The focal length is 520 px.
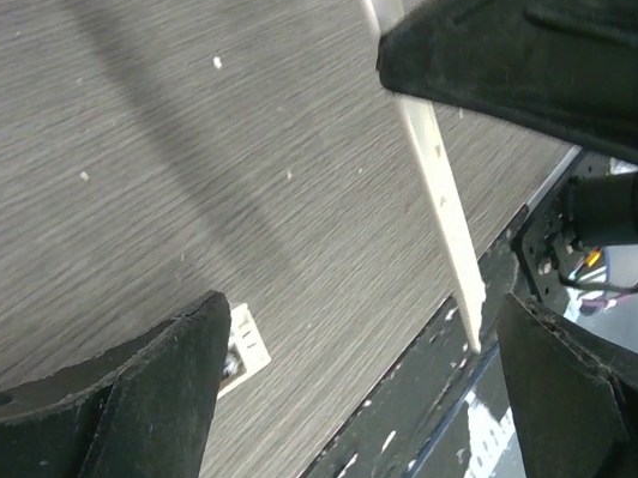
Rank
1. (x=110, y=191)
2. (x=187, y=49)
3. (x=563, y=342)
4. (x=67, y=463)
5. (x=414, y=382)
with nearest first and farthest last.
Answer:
(x=67, y=463) → (x=563, y=342) → (x=110, y=191) → (x=187, y=49) → (x=414, y=382)

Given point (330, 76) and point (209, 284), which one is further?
point (330, 76)

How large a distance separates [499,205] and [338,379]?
0.639 feet

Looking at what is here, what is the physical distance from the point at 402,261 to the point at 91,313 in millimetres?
175

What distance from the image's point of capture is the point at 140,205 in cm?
22.3

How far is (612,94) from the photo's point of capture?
10.7 centimetres

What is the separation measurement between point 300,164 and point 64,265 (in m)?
0.12

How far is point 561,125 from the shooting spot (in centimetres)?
11.1

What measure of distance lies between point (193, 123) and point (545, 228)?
0.30 metres

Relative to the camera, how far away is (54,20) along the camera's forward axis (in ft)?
0.68

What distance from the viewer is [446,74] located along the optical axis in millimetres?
117

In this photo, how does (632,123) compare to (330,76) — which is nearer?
(632,123)

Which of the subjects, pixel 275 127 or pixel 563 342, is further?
pixel 275 127

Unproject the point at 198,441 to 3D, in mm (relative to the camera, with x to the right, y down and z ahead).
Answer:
(-27, 47, 123)

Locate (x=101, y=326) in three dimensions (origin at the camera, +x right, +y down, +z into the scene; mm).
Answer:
(-83, 34, 211)

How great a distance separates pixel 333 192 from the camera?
0.29 m

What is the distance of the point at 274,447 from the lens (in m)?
0.25

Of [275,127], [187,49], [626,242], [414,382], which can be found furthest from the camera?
[626,242]

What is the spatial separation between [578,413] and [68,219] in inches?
7.36

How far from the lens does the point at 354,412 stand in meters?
0.29

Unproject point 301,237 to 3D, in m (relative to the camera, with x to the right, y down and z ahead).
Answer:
(-0.008, -0.001, 0.271)

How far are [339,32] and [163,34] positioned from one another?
105mm

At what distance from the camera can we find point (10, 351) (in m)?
0.19
